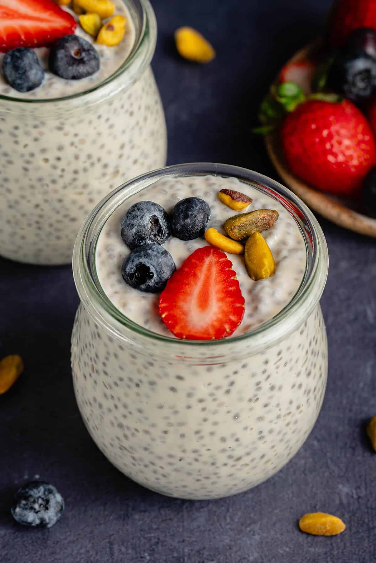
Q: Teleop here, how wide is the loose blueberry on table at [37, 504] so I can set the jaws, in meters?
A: 0.014 m
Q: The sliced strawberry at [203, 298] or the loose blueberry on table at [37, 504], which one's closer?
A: the sliced strawberry
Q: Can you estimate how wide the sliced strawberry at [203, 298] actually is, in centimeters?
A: 2.5 cm
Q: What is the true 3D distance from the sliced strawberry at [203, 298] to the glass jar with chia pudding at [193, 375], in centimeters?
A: 2.1 cm
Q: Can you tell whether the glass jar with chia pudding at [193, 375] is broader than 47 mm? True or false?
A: true
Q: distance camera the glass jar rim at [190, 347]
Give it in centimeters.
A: 29.0 cm
